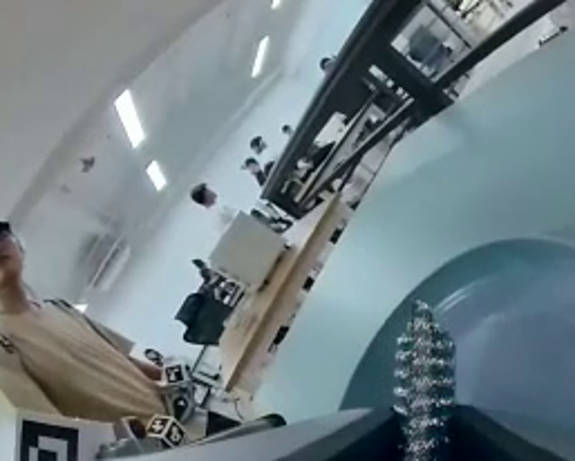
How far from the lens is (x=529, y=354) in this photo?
15.7 centimetres

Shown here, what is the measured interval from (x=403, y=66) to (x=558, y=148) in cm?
60.9

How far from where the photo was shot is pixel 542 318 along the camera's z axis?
157mm

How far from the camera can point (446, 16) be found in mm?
2983

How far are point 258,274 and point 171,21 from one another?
188.9 cm

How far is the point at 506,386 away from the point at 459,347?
5.7 cm

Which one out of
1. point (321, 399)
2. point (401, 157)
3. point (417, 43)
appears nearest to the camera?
point (321, 399)

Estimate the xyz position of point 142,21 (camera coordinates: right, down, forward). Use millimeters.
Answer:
(-1062, -1365, 2200)

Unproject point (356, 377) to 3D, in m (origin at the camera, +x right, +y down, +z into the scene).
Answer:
(0.054, 0.129, 0.280)

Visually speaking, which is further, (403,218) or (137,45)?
(137,45)

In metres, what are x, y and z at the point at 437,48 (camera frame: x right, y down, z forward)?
(1.399, -1.925, 3.009)

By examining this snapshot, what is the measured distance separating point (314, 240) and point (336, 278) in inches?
25.68

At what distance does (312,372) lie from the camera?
478 millimetres

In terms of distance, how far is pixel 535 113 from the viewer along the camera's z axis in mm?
302

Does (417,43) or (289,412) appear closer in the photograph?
(289,412)

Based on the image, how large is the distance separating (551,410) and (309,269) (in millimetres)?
1127

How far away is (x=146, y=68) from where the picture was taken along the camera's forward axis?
2363mm

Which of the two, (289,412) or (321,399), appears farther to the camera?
(289,412)

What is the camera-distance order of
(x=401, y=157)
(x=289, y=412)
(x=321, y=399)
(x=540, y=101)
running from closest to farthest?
(x=540, y=101) → (x=321, y=399) → (x=289, y=412) → (x=401, y=157)

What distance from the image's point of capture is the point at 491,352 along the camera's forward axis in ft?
0.617

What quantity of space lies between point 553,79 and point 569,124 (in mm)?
120

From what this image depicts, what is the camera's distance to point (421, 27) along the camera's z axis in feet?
10.019

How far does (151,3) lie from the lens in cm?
223.2
